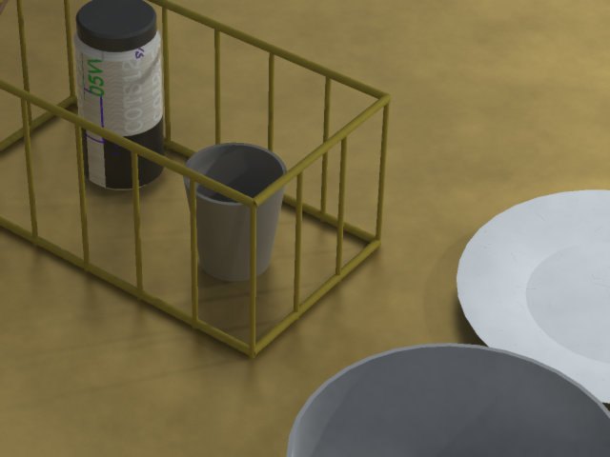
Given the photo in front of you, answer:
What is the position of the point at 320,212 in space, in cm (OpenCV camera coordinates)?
(1.2, -1.2, 140.1)

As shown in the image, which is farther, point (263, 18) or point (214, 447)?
point (263, 18)

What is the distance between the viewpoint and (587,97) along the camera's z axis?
5.071ft

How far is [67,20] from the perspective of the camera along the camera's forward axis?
1469 mm

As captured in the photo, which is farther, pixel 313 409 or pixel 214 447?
pixel 214 447

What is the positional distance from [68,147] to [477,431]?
47.1 cm

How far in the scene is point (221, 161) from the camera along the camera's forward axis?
4.429ft

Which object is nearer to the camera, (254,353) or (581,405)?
(581,405)

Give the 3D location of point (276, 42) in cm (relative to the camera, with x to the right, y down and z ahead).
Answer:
(-2.4, -16.2, 160.1)

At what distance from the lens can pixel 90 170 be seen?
1.423 metres

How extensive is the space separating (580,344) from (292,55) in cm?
29.3

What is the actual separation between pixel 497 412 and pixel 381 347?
162 mm

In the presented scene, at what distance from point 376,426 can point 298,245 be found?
173mm

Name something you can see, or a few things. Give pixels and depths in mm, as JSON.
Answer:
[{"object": "cup", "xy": [233, 219], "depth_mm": 1300}]

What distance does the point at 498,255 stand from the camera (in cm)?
135.9

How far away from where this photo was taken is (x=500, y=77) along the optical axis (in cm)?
156.6

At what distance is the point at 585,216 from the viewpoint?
139.9cm

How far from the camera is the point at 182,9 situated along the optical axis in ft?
4.530
